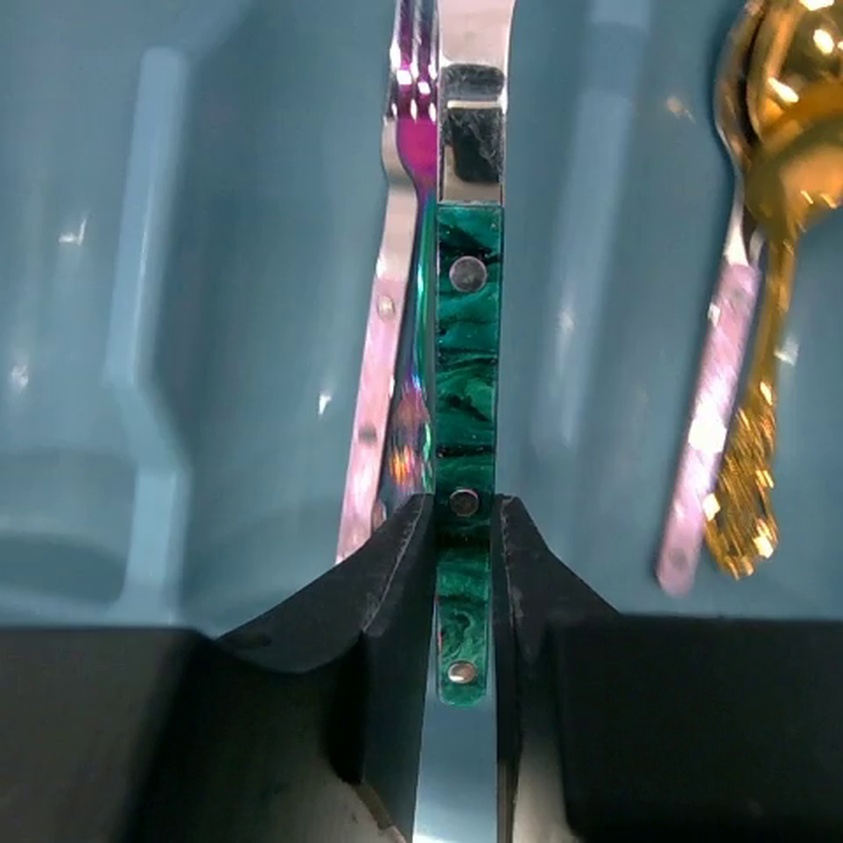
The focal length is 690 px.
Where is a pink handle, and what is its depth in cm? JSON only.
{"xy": [734, 297], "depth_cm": 22.7}
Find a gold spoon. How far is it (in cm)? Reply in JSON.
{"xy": [817, 88], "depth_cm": 20.7}
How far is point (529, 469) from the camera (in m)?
0.235
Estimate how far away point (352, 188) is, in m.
0.243
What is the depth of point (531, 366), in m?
0.234
